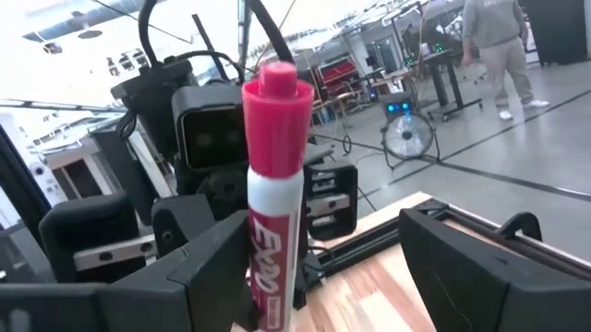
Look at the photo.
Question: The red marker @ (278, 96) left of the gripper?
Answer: yes

